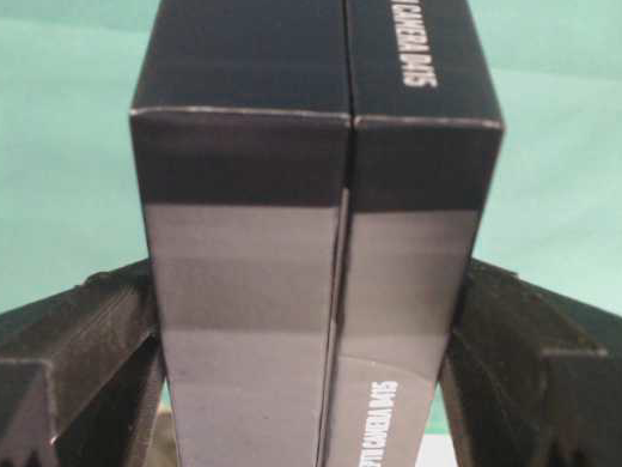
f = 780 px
I'd like to know the distance between the spot at pixel (482, 266) and the spot at pixel (542, 276). Measure in millimeters.
=> 353 mm
Depth estimate for the spot at pixel (206, 399), please. Measure in millimeters.
=> 144 mm
Is it more than 83 mm from the camera to the spot at pixel (441, 285)? Write 1 for yes and 0 for no.
=> 1
